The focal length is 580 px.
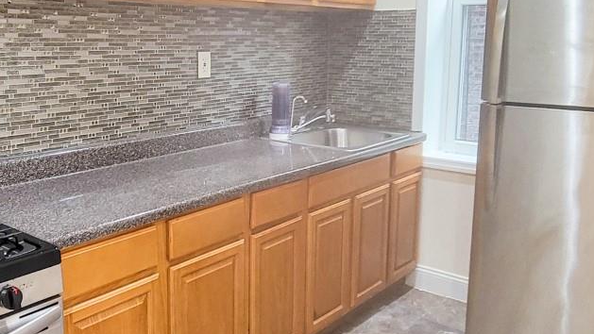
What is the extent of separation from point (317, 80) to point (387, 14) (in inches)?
20.8

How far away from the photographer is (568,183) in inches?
88.1

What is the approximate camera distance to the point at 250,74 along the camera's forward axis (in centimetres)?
291

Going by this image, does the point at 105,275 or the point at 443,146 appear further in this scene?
the point at 443,146

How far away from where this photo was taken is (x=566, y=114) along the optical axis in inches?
86.4

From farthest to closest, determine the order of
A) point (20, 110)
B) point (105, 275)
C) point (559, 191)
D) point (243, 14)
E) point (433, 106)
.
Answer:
point (433, 106) > point (243, 14) > point (559, 191) > point (20, 110) > point (105, 275)

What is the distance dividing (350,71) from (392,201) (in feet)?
2.78

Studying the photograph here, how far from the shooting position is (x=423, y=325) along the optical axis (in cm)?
300

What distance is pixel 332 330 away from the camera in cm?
286

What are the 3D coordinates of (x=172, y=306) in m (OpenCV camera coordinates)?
(-0.40, 0.44, 1.83)

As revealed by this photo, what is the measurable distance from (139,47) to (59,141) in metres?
0.52

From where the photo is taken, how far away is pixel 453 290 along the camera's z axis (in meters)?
3.30

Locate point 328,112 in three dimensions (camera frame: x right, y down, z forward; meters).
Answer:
(0.16, -0.31, 3.28)

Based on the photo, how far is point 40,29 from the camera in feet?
6.22

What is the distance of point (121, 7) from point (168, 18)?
0.85ft

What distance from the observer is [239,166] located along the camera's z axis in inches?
89.4

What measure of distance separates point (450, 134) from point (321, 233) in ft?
4.14

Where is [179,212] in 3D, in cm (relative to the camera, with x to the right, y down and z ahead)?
(-36, 14, 177)

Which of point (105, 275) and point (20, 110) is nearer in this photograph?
point (105, 275)

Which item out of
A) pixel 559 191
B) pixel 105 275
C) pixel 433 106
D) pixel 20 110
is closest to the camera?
pixel 105 275

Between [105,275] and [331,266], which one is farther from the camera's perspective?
[331,266]

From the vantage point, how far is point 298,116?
129 inches

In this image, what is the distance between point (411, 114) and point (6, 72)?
84.1 inches
